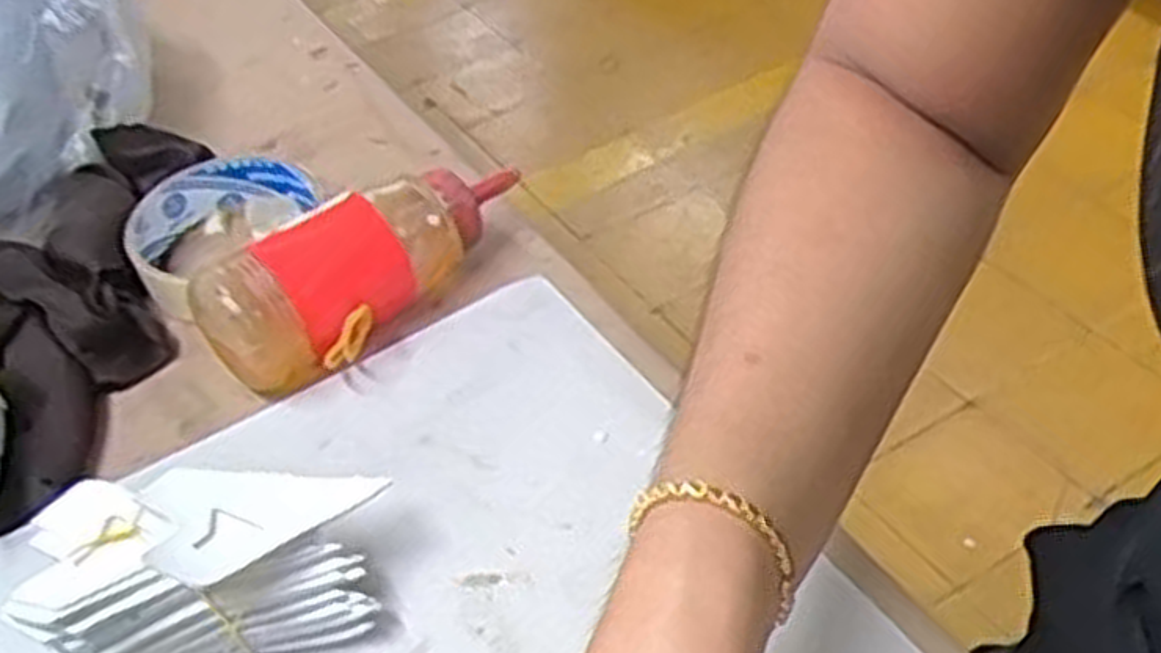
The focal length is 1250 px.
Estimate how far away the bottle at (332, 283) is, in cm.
49.5
